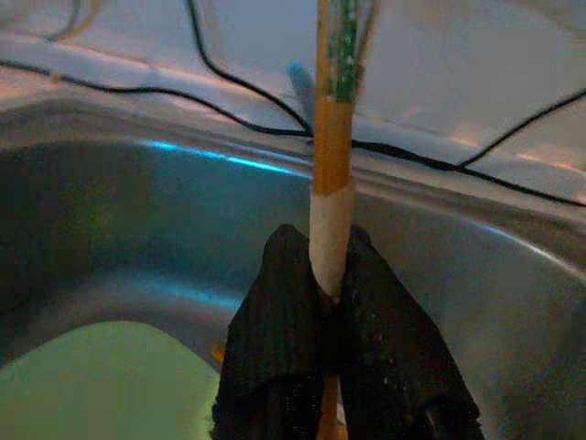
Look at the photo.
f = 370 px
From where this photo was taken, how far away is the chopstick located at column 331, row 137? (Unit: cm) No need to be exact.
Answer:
6 cm
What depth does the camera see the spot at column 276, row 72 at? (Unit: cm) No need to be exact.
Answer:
38 cm
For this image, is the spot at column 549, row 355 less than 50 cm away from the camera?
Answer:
yes
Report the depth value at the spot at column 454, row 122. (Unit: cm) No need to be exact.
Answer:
39 cm
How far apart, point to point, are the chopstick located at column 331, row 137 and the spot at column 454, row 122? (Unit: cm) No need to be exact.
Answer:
38 cm
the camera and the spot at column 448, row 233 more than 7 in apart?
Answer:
yes
